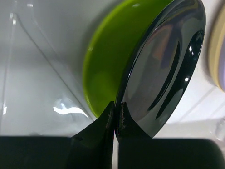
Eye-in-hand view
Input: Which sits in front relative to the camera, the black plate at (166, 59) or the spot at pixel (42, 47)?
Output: spot at pixel (42, 47)
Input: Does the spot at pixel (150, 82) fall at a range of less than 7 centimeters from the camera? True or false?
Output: False.
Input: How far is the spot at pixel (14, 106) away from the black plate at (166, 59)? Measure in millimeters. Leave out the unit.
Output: 142
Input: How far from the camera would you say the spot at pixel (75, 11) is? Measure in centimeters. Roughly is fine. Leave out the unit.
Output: 14
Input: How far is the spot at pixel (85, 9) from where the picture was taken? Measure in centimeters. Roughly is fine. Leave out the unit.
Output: 15
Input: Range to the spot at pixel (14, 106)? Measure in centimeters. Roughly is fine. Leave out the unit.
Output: 15
